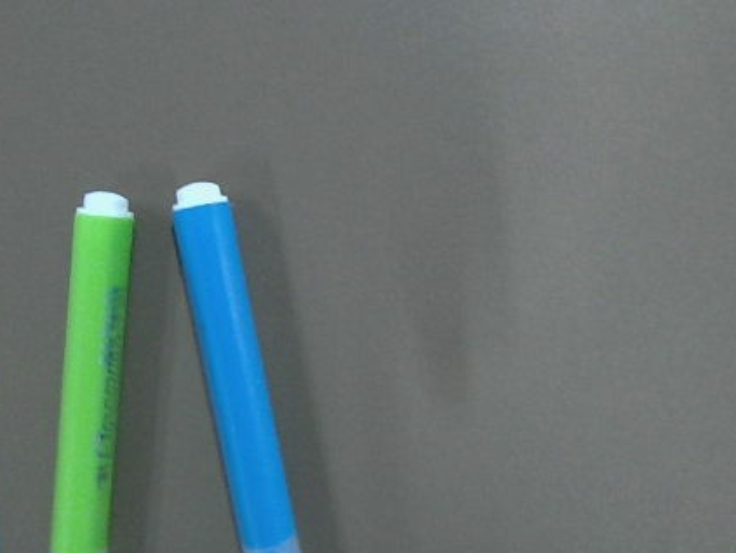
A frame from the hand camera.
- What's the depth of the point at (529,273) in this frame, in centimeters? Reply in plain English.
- Roughly 21cm from the viewpoint.
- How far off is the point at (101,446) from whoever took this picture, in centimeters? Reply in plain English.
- The camera is 21cm from the point at (101,446).
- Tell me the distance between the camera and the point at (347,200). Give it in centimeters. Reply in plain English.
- Somewhere near 21cm.
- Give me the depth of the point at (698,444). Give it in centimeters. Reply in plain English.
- 22cm, roughly.
